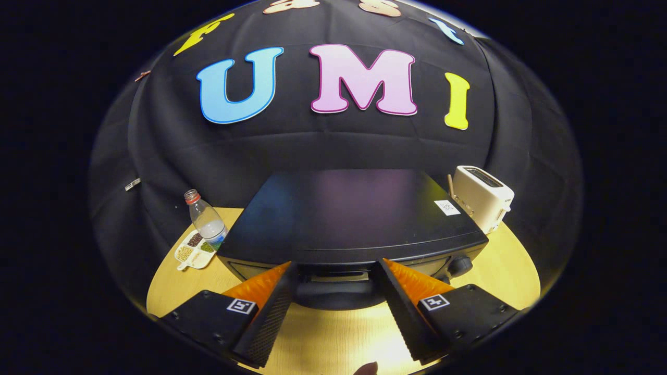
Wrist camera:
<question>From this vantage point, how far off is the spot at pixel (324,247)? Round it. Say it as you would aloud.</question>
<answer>sixteen centimetres</answer>
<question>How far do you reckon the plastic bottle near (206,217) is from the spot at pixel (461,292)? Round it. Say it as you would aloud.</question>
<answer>thirty-six centimetres</answer>
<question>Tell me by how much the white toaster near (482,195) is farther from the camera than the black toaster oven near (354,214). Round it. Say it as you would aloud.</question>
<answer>fourteen centimetres</answer>
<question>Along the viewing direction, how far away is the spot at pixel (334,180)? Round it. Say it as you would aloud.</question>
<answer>twenty-nine centimetres</answer>
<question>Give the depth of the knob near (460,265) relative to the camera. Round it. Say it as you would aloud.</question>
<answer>sixteen centimetres</answer>
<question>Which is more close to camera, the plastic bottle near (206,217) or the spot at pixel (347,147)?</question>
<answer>the plastic bottle near (206,217)</answer>
